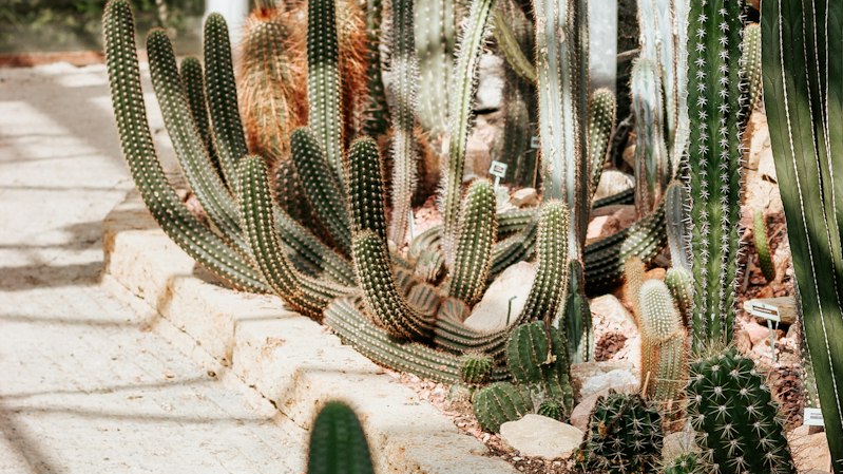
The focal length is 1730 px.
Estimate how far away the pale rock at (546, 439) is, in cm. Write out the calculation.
Endpoints: (500, 426), (578, 448)
Real span ≈ 16.9 cm
Apparent span = √((578 − 500)² + (448 − 426)²) = 81 px
Depth = focal length × real span ÷ apparent span = 1730 × 16.9 ÷ 81 = 361.0 cm
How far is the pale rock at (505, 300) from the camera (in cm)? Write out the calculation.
Endpoints: (528, 262), (482, 331)
Real span ≈ 21.2 cm
Apparent span = √((528 − 482)² + (331 − 262)²) = 83 px
Depth = focal length × real span ÷ apparent span = 1730 × 21.2 ÷ 83 = 441.9 cm
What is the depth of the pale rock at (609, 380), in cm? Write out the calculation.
Endpoints: (572, 382), (638, 374)
Real span ≈ 15.0 cm
Apparent span = √((638 − 572)² + (382 − 374)²) = 66 px
Depth = focal length × real span ÷ apparent span = 1730 × 15.0 ÷ 66 = 393.2 cm
